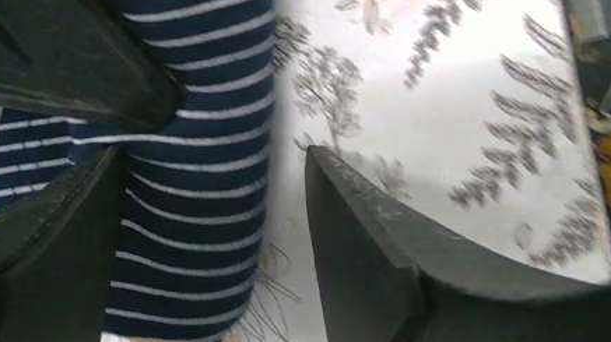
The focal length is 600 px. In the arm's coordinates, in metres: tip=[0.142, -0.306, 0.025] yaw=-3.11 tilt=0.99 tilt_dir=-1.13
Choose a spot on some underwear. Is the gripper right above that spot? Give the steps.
Underwear: at (199, 122)
Where the gripper would land: (213, 159)
Offset right in the picture ≈ 0.001 m
Offset up in the picture ≈ 0.010 m
Picture right, in the arm's axes = (cos(yaw), sin(yaw)) = (cos(-3.11), sin(-3.11)) = (-1.000, -0.032)
Picture up, in the arm's axes = (-sin(yaw), cos(yaw)) = (0.032, -1.000)
Move = offset right * picture right + offset up * picture up = 0.001 * (-1.000, -0.032) + 0.010 * (0.032, -1.000) = (-0.001, -0.010) m
Target = tip + move = (0.142, -0.306) + (-0.001, -0.010) = (0.141, -0.316) m
Length of the move = sqrt((-0.001)^2 + (-0.010)^2) = 0.010 m
Lined up (within 0.02 m)? 0.010 < 0.02, so yes
